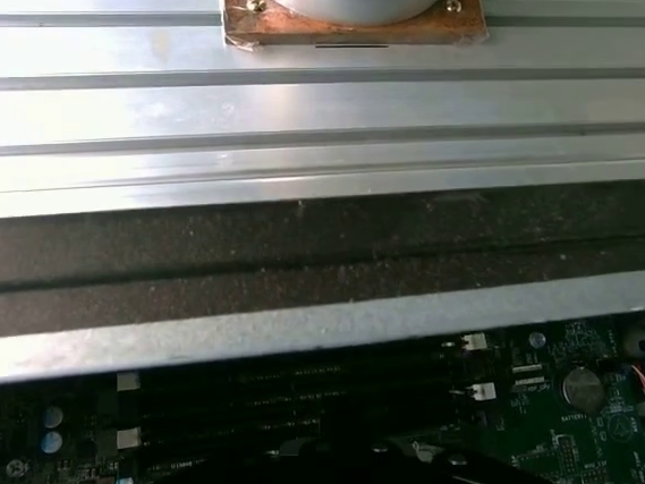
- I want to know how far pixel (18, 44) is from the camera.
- roughly 23.6 cm
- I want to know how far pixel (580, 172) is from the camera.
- roughly 27.0 cm
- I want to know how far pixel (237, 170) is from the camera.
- roughly 23.8 cm
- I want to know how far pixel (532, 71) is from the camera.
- roughly 28.0 cm
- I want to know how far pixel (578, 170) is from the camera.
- roughly 27.0 cm
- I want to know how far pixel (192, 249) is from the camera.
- roughly 5.3 cm
